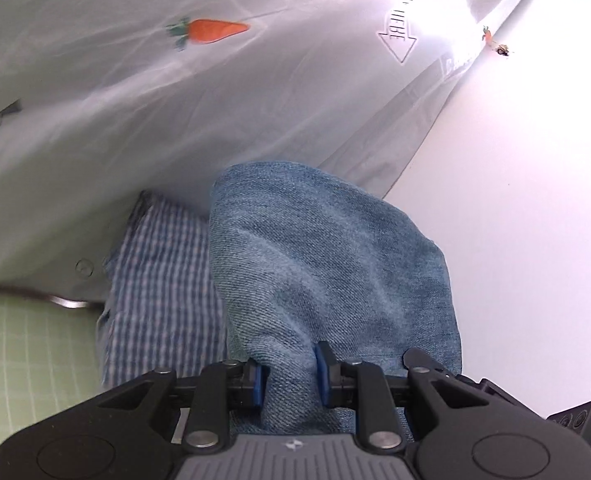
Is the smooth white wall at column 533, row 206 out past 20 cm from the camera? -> Yes.
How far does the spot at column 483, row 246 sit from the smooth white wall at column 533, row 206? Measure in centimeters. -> 10.5 cm.
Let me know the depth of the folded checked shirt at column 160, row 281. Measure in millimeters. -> 313 mm.
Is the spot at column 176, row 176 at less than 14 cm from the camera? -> No.
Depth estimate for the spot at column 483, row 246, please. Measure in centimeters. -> 39.2 cm.
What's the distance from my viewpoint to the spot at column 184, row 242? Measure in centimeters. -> 35.0 cm.
